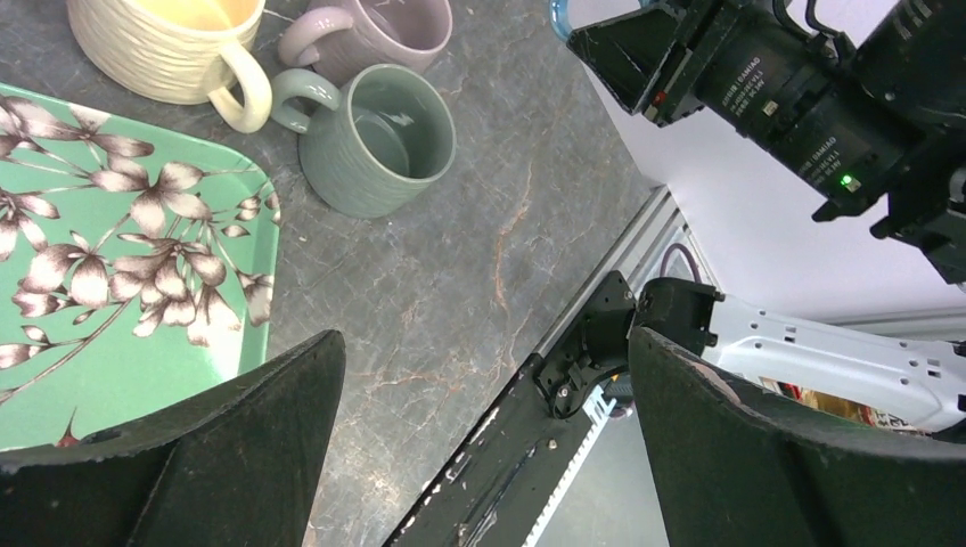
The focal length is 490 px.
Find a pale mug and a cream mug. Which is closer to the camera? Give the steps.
Pale mug: at (400, 153), depth ≈ 44.1 cm
Cream mug: at (169, 46), depth ≈ 28.1 cm
Compare the depths: 28.1 < 44.1
Closer to the camera: cream mug
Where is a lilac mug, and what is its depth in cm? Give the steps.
Position in the image: (350, 34)
Edge pixels: (279, 43), (445, 43)
Span in the image = 445 − 279 = 166 px
Physical span ≈ 12.7 cm
Depth = focal length × physical span ÷ span in the image = 490 × 12.7 ÷ 166 = 37.5 cm
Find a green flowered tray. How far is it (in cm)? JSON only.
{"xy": [139, 207], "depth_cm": 31.3}
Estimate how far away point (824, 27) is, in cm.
25.6
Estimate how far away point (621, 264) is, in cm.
63.8
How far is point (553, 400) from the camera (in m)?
0.51
